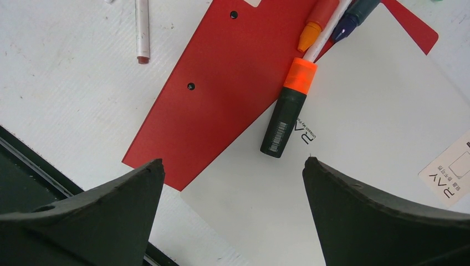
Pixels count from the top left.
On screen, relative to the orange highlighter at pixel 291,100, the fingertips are lower.
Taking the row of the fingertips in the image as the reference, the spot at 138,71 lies above it.
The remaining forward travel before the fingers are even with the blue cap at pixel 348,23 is 16 cm.
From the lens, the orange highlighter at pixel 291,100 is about 25 cm away.
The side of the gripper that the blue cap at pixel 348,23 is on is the right.
